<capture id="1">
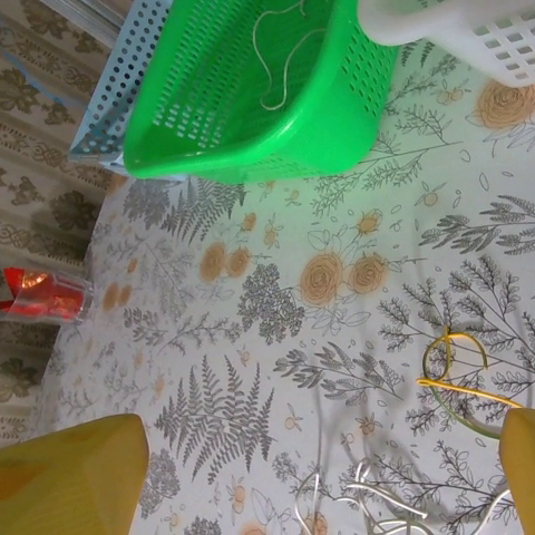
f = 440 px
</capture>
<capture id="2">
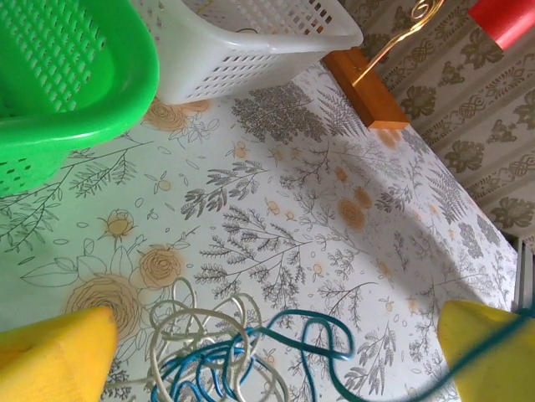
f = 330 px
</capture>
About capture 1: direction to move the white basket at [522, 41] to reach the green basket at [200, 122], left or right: left
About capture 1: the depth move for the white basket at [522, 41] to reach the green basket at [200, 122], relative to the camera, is farther
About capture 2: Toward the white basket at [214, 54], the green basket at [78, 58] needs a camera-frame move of 7 cm to the right, 2 cm up and 4 cm forward.
